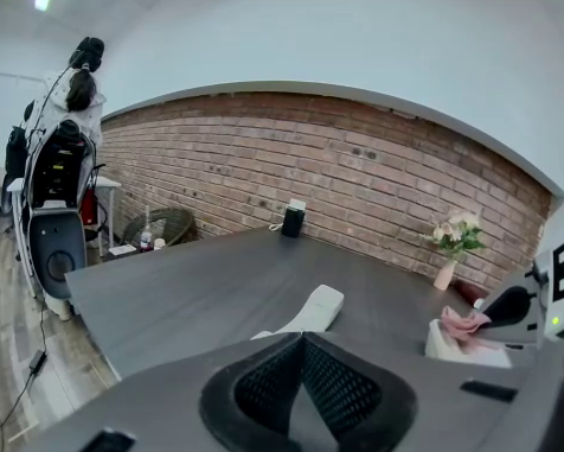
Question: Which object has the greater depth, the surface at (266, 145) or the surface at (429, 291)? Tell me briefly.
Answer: the surface at (266, 145)

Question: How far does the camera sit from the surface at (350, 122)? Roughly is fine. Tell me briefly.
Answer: 741 mm.

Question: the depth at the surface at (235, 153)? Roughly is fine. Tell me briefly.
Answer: Its depth is about 987 mm.

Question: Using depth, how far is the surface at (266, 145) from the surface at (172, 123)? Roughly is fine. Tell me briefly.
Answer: ~882 mm

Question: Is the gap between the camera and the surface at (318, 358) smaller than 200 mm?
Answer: yes

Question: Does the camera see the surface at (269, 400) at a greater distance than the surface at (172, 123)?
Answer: no

